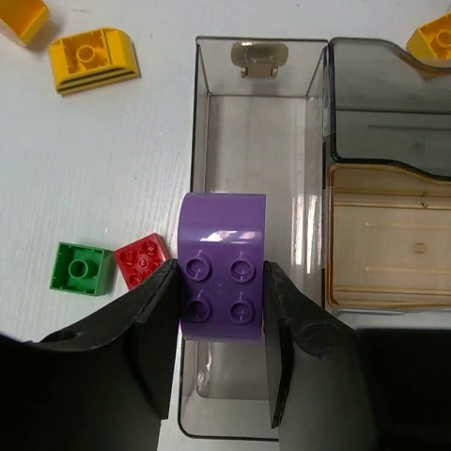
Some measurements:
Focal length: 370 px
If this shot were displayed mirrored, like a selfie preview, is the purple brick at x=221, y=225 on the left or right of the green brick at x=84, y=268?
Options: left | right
left
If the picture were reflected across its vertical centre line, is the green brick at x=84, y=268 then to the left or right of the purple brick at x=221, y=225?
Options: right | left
right
